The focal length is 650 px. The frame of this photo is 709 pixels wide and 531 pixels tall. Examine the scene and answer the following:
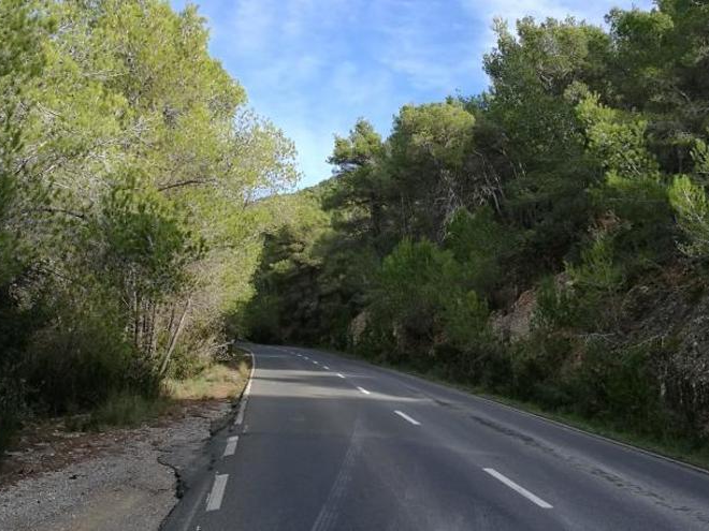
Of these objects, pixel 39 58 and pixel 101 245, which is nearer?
pixel 39 58

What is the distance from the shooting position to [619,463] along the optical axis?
34.2ft

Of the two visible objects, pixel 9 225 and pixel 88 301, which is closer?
pixel 9 225

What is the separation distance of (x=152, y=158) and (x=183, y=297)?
483cm

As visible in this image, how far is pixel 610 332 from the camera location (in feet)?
59.7

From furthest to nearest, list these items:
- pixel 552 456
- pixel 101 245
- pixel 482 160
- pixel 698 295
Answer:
pixel 482 160 > pixel 698 295 > pixel 101 245 > pixel 552 456

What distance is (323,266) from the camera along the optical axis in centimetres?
6178

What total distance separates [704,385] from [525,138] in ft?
49.9

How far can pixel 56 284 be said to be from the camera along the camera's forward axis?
1386cm

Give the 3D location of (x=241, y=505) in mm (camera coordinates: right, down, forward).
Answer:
(-1209, 2580, 7034)

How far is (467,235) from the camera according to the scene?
34437mm

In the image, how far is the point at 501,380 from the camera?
24711 millimetres

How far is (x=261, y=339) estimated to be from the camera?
8056 cm

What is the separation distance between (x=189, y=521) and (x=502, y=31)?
28.4m

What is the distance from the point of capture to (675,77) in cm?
1962

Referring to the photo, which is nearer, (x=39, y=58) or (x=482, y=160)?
(x=39, y=58)

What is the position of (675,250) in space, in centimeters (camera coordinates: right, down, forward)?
(958, -45, 1891)

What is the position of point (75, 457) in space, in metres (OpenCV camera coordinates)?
(-4.19, 2.90, 10.02)

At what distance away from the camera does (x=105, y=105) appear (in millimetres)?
11025

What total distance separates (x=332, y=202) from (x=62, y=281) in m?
36.5

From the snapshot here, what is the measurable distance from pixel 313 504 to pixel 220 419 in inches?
303

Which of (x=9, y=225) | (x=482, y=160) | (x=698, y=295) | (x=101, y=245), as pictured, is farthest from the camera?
(x=482, y=160)

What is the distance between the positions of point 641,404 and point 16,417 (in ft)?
42.5
